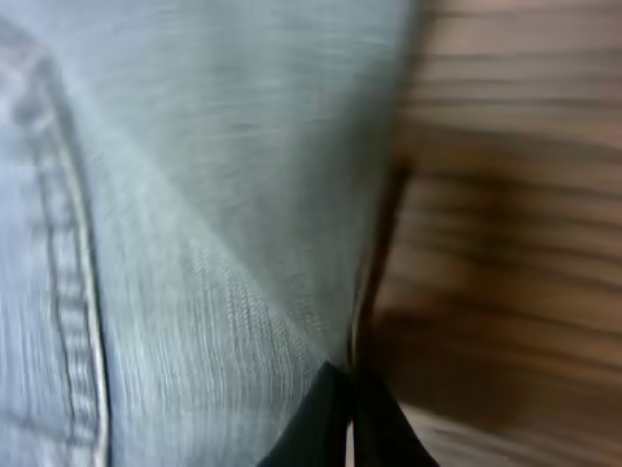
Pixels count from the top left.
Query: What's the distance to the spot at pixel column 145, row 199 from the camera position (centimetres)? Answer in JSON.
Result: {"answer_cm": 12.1}
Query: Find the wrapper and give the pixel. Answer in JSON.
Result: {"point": null}
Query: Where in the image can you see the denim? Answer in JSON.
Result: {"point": [197, 195]}
